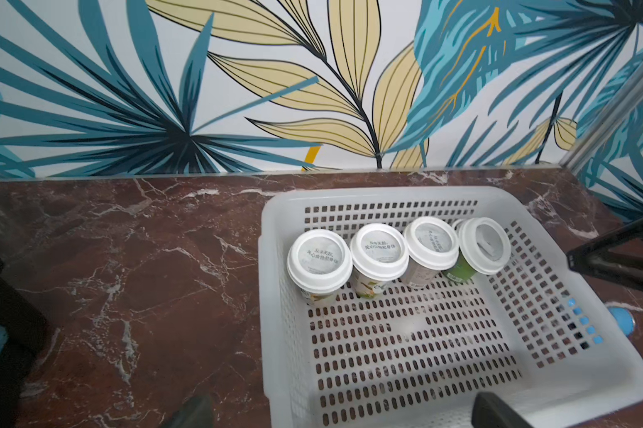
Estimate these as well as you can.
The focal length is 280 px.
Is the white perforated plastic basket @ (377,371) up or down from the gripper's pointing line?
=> Down
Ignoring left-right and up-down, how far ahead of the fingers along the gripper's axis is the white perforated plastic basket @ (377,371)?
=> 16.5 centimetres
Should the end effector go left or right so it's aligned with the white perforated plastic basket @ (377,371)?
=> Right
